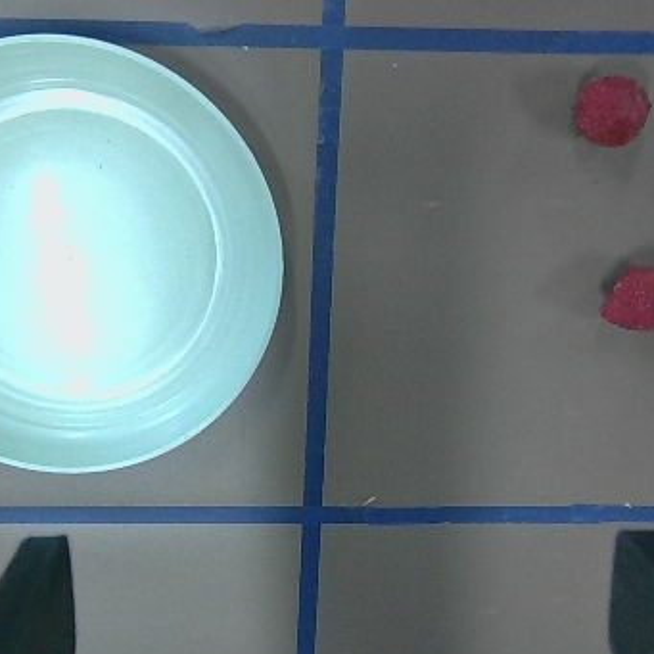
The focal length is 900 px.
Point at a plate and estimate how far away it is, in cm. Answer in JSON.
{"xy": [58, 240], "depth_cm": 41.0}
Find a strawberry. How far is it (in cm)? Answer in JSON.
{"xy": [641, 303], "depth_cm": 40.8}
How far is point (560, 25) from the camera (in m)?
0.395
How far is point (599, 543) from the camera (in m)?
0.477
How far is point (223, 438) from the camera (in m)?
0.450
